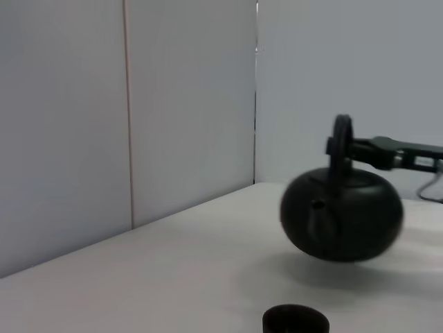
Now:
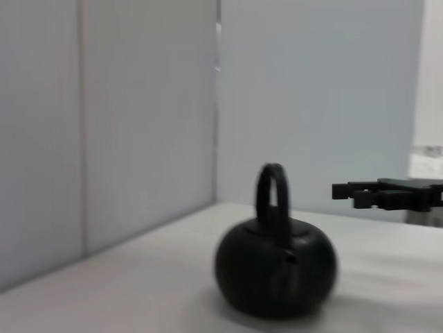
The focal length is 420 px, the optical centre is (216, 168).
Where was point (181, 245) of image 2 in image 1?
[222, 220]
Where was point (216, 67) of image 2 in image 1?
[255, 49]
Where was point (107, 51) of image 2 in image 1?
[151, 34]
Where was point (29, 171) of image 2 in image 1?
[82, 146]
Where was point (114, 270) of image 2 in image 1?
[159, 240]
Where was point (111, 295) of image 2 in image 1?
[157, 261]
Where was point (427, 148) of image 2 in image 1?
out of view
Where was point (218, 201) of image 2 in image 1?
[257, 181]
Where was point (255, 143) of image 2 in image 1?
[295, 123]
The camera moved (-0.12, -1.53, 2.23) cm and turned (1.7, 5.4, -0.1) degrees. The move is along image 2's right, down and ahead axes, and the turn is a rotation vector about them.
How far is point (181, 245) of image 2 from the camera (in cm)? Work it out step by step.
In image 1: (222, 220)
Lens distortion: small
With the camera's turn undone = (222, 220) rotated by (-1.7, -5.4, 0.1) degrees = (182, 233)
Parallax in y = 233 - 245 = -12 px
Pixels from centre = 233 - 168 = 65 px
Depth = (focal length · move down - pixels from centre · move ahead) / parallax = (420 · (-1.53) - 65 · 2.23) / (-12) = (-642.6 - 144.95) / (-12) = -787.55 / (-12) = 65.6 cm
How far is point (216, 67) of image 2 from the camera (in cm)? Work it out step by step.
In image 1: (255, 49)
Lens distortion: small
With the camera's turn undone = (255, 49) rotated by (-1.7, -5.4, 0.1) degrees = (215, 63)
Parallax in y = 63 - 67 = -4 px, too small to triangulate
Estimated depth ≈ 92.4 cm
